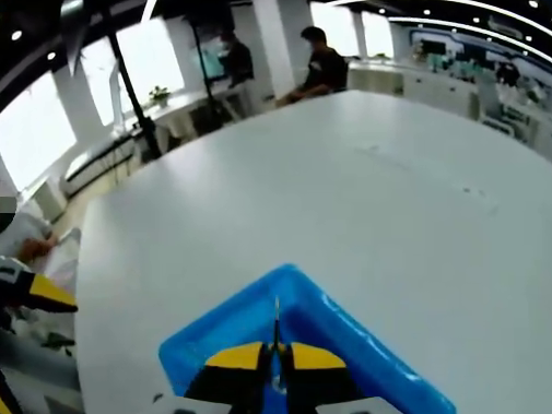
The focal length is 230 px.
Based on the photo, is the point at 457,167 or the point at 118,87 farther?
the point at 118,87

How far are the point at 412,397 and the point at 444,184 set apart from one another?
0.330 meters

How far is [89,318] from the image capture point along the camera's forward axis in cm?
20.9

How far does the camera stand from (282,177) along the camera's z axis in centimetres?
38.8

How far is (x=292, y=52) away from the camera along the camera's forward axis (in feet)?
10.136

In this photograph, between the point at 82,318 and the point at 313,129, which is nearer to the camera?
the point at 82,318

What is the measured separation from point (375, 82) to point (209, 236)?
126.97 inches

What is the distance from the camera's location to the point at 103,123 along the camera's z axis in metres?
3.018

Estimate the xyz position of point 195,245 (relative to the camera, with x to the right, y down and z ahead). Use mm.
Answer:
(-107, 49, 291)

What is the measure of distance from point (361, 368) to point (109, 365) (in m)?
0.252

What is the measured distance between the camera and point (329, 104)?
2.550 feet

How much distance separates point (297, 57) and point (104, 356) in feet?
13.175

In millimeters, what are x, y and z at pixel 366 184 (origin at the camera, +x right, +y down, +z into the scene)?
(138, -37, 334)

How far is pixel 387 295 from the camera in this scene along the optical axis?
187mm

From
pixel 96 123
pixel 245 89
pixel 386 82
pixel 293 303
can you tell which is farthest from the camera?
pixel 96 123

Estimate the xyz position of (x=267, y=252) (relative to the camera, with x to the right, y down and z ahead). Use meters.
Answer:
(-0.010, 0.052, 0.259)

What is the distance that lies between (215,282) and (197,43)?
1.836 metres

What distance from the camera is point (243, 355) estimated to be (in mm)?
78

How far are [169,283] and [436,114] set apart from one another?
88.4 centimetres

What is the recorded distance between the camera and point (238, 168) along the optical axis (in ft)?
1.467

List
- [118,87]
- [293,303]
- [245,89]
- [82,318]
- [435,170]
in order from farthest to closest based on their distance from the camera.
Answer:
[245,89] → [118,87] → [435,170] → [82,318] → [293,303]

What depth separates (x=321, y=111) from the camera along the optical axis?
69.8 centimetres

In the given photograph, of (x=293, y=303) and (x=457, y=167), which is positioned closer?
(x=293, y=303)
